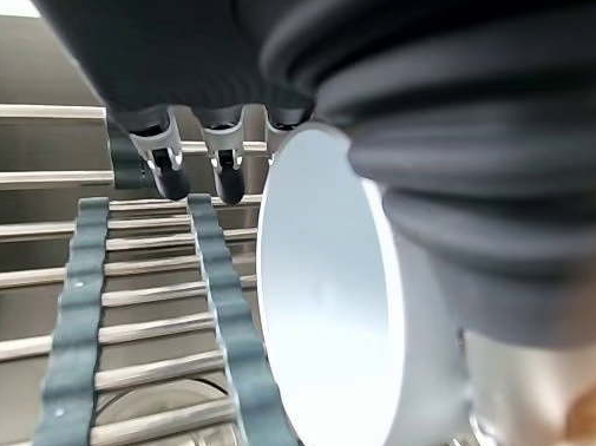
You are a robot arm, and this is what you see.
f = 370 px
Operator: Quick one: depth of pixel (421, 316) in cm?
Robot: 6.5 centimetres
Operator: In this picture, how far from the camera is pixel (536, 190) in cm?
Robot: 4.7 centimetres
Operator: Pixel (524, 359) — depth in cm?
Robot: 6.6 centimetres
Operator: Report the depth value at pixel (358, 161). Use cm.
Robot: 6.7 centimetres
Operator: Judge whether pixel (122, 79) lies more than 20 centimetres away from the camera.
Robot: Nope
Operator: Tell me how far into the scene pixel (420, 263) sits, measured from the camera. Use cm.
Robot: 6.6 centimetres
